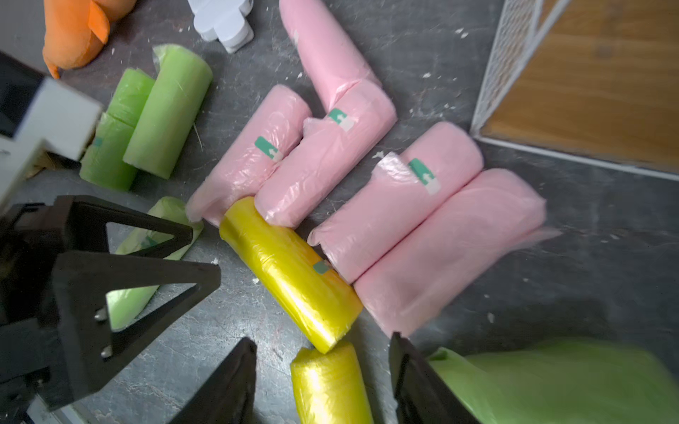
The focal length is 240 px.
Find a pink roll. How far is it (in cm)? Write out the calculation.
Pixel: (270, 136)
Opposite edges: (207, 220), (299, 96)
Apparent size = √((299 − 207)² + (220 − 96)²) = 154 px
Physical size ≈ 13.2 cm
Distance = focal length × physical size ÷ apparent size = 240 × 13.2 ÷ 154 = 20.6 cm
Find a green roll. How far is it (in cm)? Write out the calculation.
Pixel: (185, 74)
Opposite edges: (142, 170), (188, 50)
Apparent size = √((188 − 142)² + (170 − 50)²) = 129 px
Physical size ≈ 13.4 cm
Distance = focal length × physical size ÷ apparent size = 240 × 13.4 ÷ 129 = 24.9 cm
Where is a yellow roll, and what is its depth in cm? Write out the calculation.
Pixel: (319, 301)
Opposite edges: (235, 203), (346, 332)
Apparent size = √((346 − 235)² + (332 − 203)²) = 170 px
Physical size ≈ 13.1 cm
Distance = focal length × physical size ÷ apparent size = 240 × 13.1 ÷ 170 = 18.5 cm
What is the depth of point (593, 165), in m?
0.188
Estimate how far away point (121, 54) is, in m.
0.363
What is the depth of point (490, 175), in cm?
16.8
